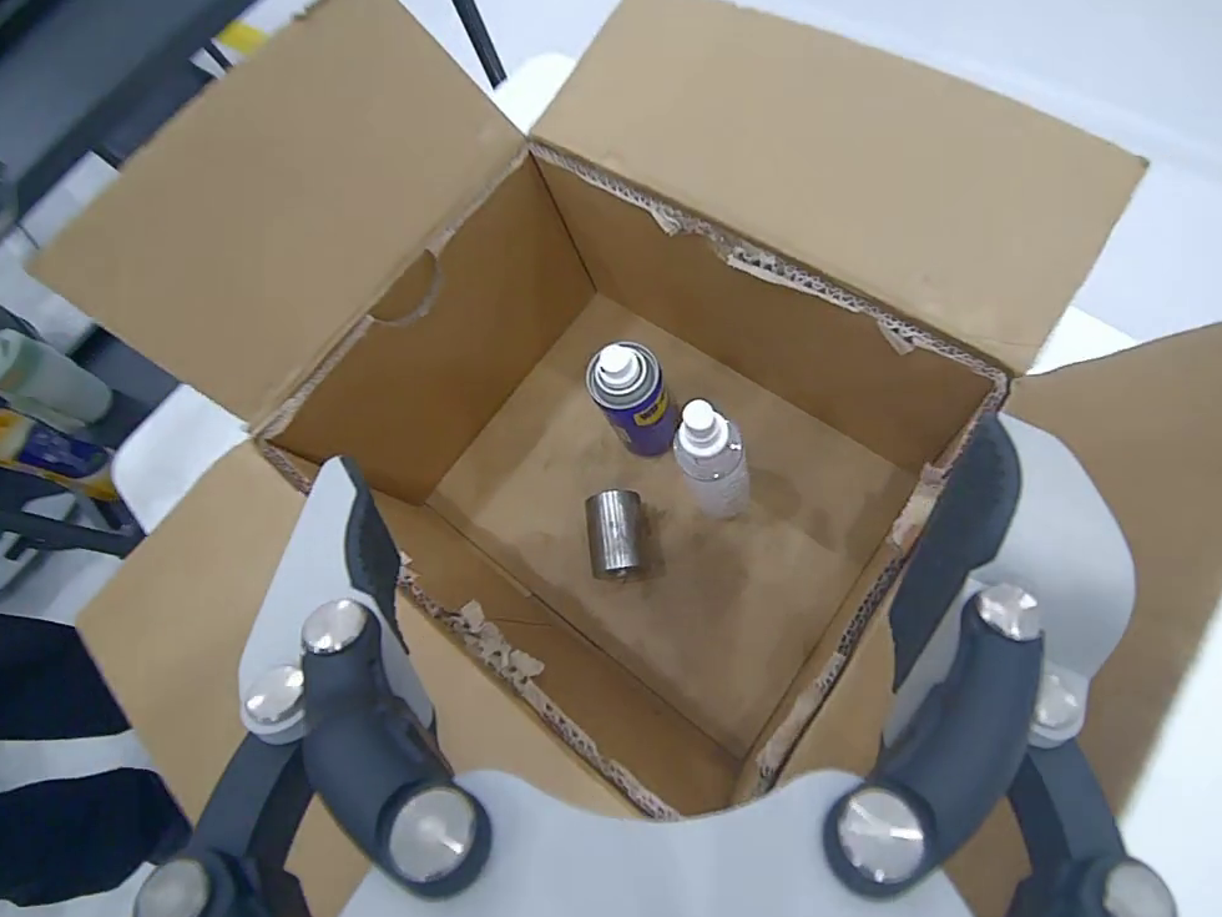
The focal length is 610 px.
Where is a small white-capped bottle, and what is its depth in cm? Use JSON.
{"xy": [710, 468], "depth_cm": 31.6}
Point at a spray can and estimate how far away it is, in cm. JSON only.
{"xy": [634, 407], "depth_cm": 35.5}
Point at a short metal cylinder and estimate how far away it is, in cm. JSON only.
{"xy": [620, 535], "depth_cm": 38.1}
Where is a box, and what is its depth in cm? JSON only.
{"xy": [478, 326], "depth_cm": 40.2}
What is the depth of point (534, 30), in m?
1.63
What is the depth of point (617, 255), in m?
0.41
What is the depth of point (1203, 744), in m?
0.33
